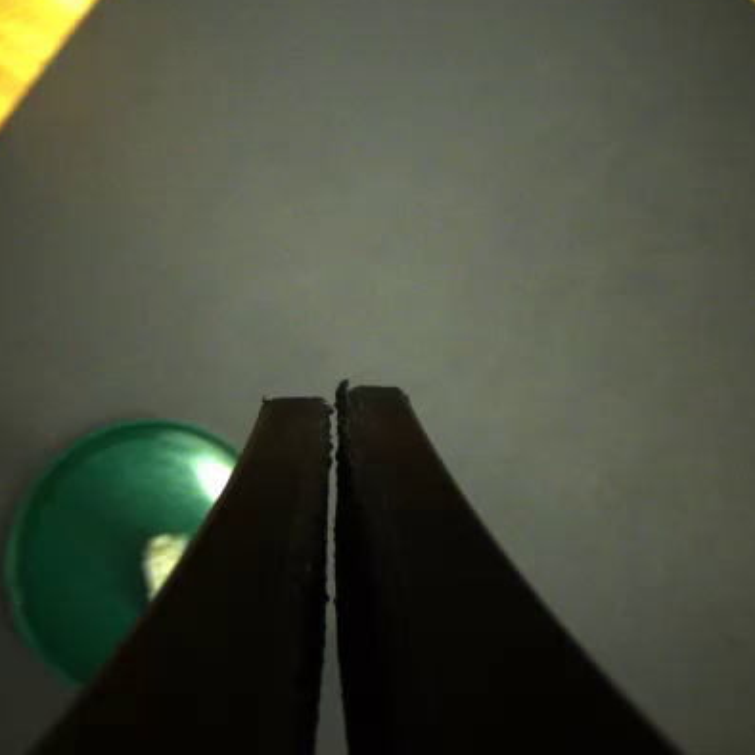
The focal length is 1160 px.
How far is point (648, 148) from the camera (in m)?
0.33
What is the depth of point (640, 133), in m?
0.33
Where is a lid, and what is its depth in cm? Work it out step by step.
Position in the image: (102, 535)
Endpoints: (25, 639), (173, 422)
Span in the image = √((173 - 25)² + (639 - 422)²) = 263 px
True span ≈ 6.5 cm
Distance from the camera = focal length · true span / span in the image = 1160 · 6.5 / 263 = 28.7 cm
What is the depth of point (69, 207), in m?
0.31
